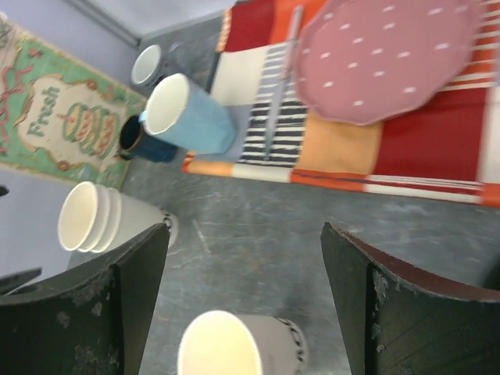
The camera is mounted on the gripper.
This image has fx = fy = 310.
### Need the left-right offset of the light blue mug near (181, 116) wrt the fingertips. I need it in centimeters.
Left by 7.6 centimeters

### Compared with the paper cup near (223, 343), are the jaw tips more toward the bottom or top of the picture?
Top

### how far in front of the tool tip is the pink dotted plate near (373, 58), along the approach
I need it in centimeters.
About 25.3 centimeters

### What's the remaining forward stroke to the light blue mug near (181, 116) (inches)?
About 8.6 inches

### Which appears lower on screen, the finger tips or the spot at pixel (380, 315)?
The spot at pixel (380, 315)

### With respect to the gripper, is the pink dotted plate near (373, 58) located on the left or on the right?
Right

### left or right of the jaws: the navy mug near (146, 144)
Left

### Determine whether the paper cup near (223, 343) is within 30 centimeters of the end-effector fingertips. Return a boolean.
True

